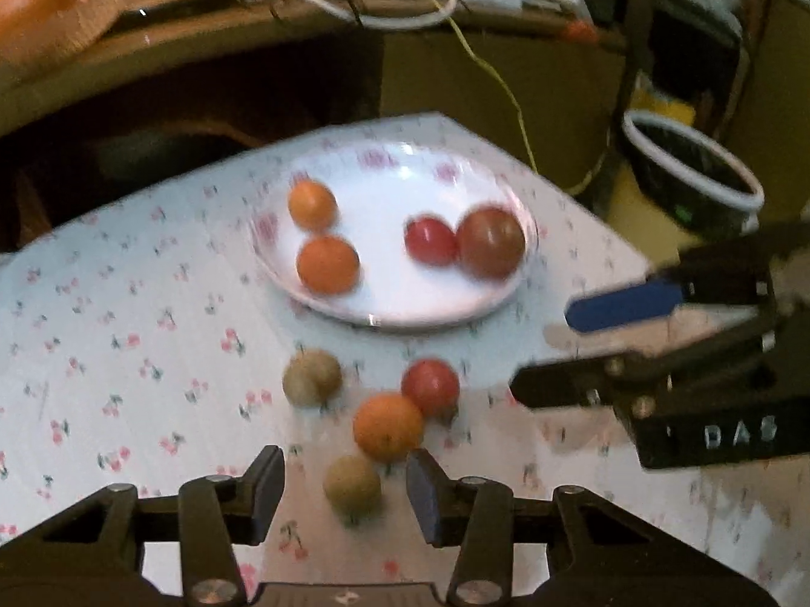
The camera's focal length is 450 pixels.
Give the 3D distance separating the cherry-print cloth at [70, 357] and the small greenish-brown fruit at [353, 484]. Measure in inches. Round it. 7 inches
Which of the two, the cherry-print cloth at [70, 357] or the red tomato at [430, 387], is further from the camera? the cherry-print cloth
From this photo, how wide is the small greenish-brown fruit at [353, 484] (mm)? 24 millimetres
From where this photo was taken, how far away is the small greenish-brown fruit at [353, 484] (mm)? 180 millimetres
